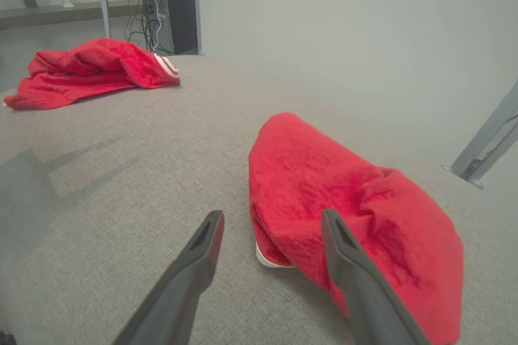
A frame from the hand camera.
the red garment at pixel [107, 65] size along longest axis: 20.6 cm
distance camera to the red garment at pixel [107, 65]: 34.8 cm
